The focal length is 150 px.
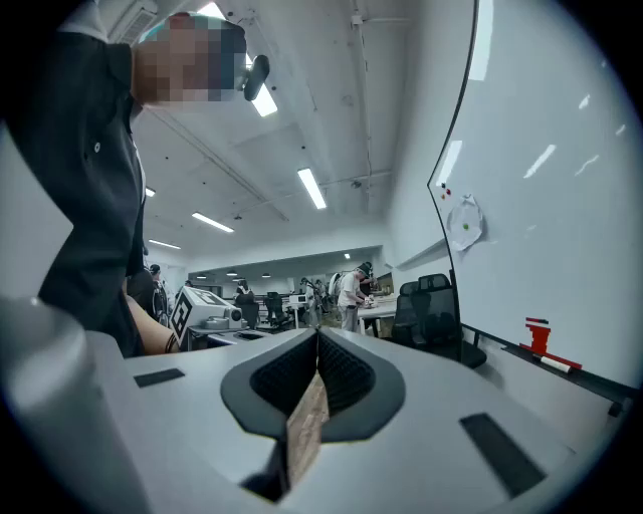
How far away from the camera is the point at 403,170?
2025 millimetres

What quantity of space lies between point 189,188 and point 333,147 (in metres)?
3.285

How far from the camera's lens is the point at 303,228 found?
4.485 m

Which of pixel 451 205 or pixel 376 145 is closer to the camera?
pixel 451 205

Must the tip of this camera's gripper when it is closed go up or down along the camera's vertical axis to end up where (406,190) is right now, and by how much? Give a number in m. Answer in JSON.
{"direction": "up", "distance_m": 1.104}

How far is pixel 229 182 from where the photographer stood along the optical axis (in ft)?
9.073

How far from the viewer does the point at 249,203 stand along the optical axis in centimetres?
359.2

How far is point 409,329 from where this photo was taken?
4.004 feet

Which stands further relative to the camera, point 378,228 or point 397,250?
point 378,228

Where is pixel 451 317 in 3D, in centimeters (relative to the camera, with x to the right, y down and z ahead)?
(129.1, 61.2, 117.6)

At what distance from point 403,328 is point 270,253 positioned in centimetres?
409.2

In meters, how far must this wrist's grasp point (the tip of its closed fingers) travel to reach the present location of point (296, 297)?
4.571

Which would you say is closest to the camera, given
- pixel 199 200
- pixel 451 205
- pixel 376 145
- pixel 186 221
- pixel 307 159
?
pixel 451 205

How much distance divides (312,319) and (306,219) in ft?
10.304

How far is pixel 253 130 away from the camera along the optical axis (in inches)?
69.33

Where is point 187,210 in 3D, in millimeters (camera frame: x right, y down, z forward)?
(-3866, -1327, 3424)

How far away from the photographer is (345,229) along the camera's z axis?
4.264 meters

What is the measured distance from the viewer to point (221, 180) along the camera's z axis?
2.666m

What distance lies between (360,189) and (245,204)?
2.884 meters

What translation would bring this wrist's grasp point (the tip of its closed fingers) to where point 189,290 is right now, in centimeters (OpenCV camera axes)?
(-19.6, 0.0, 8.0)

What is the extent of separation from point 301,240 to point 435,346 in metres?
3.954

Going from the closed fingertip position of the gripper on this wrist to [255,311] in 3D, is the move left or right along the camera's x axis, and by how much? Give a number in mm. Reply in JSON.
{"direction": "left", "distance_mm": 988}

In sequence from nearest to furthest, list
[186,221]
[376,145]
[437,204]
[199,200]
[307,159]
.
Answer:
[437,204], [376,145], [307,159], [199,200], [186,221]

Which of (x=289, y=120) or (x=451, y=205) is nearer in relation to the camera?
(x=451, y=205)

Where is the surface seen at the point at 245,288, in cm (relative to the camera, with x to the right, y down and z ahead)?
(-185.2, 78.8, 342.6)

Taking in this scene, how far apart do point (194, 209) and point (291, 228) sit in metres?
2.945

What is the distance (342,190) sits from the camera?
3223 millimetres
